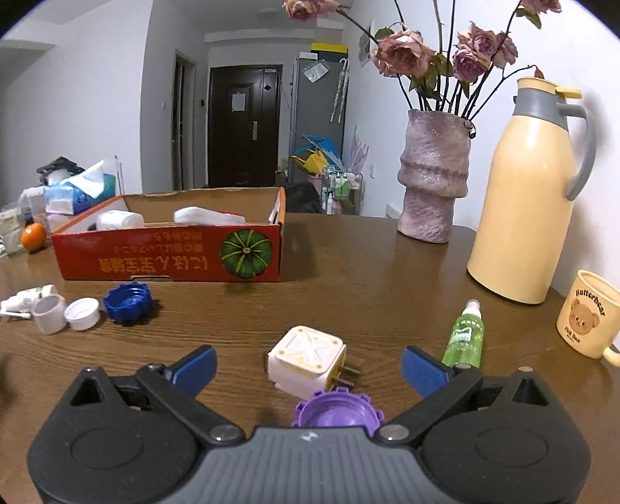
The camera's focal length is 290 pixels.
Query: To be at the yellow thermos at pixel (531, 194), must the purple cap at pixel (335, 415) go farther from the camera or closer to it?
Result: farther
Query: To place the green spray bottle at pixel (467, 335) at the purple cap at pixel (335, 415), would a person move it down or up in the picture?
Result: down
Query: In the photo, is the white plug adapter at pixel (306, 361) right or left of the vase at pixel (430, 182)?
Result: left
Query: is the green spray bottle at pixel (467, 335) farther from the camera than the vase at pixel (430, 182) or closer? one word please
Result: closer
